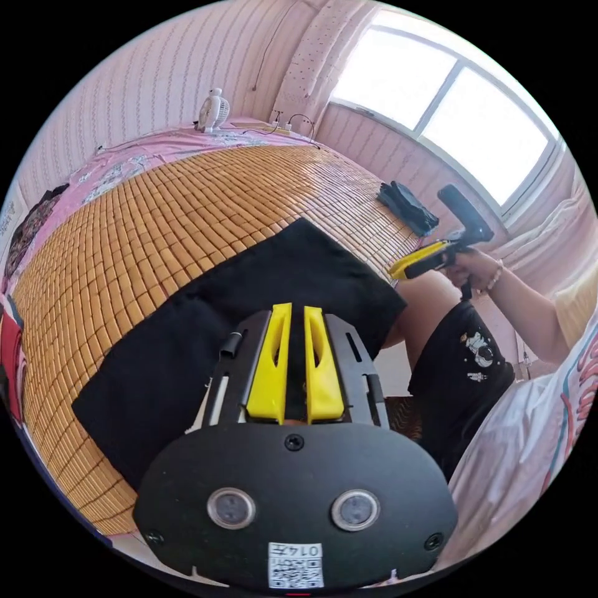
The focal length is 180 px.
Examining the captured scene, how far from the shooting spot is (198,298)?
0.276m

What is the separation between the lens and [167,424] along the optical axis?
0.564 feet

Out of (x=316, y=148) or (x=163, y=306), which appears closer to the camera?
(x=163, y=306)

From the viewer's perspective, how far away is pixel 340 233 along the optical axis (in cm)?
49.3

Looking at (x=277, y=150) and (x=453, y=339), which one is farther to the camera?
(x=277, y=150)

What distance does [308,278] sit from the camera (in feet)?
1.163

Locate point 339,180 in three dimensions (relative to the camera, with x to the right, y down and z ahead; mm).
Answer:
(188, -603, 721)

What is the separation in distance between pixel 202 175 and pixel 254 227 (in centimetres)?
37.2

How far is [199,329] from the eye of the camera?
0.250m

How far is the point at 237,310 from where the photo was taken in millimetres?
285

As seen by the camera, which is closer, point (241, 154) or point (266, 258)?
point (266, 258)

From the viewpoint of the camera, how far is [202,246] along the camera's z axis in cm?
34.5

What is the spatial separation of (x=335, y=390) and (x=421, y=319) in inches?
16.66

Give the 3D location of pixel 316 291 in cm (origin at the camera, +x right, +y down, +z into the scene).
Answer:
(3.1, -2.6, 33.9)

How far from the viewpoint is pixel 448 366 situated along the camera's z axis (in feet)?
0.887

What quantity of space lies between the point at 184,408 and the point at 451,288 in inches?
23.88

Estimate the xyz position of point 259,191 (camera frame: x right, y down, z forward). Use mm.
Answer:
(-135, -369, 495)

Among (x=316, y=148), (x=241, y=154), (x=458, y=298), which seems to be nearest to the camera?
(x=458, y=298)

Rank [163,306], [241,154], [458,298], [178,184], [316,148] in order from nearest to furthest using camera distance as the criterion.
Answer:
[163,306] < [458,298] < [178,184] < [241,154] < [316,148]

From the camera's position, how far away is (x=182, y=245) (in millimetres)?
335

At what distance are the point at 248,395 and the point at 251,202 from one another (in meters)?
0.533

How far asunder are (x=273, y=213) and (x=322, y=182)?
1.237ft

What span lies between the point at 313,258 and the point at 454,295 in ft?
1.194
